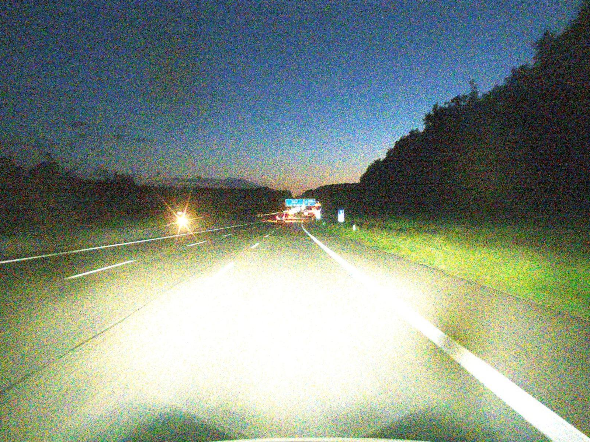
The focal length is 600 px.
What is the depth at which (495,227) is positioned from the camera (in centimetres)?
2427

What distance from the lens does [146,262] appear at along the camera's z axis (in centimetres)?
2064

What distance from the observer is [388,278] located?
16414 mm

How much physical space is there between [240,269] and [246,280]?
11.2 ft

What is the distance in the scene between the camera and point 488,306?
36.5 ft

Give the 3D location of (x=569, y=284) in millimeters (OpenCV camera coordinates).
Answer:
(5547, 1222, 12015)

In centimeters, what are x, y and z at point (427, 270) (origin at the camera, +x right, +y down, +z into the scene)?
(429, 151, 1925)

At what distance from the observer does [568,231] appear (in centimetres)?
1916

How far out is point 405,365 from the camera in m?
6.51

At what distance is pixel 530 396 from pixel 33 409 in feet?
14.0

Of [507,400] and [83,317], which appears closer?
[507,400]

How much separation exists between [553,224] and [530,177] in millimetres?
10524

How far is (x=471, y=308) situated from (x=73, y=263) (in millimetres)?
13908

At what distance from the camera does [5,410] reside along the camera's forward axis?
4.73 meters

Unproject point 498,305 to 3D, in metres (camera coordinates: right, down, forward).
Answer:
(3.86, 1.53, 11.29)

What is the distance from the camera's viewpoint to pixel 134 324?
344 inches

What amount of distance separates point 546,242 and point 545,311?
1017cm

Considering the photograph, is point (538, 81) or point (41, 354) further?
point (538, 81)

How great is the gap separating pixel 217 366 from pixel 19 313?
478 centimetres

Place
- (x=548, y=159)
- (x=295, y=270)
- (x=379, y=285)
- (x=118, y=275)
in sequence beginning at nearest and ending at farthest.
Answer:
(x=379, y=285)
(x=118, y=275)
(x=295, y=270)
(x=548, y=159)

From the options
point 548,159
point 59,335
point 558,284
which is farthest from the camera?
point 548,159

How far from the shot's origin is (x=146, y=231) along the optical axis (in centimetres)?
4314

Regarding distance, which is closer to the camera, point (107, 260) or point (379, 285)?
point (379, 285)
